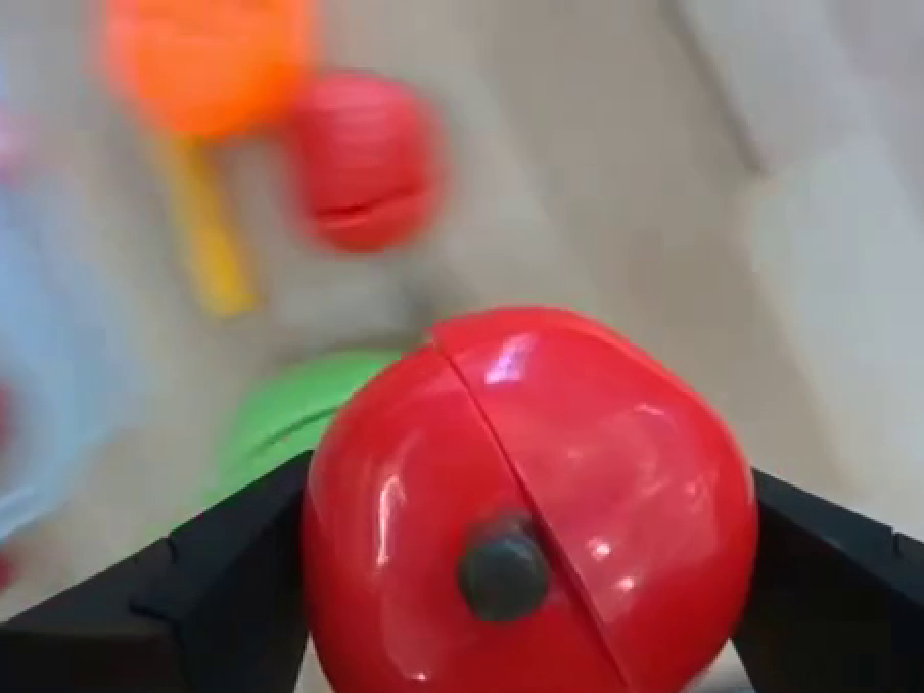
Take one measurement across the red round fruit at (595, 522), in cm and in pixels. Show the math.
Real size ≈ 5.2 cm
Edges: (303, 522), (755, 522)
Size in pixels = 755 - 303 = 452 px
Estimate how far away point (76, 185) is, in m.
0.22
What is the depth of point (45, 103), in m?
0.22
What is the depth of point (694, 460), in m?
0.07
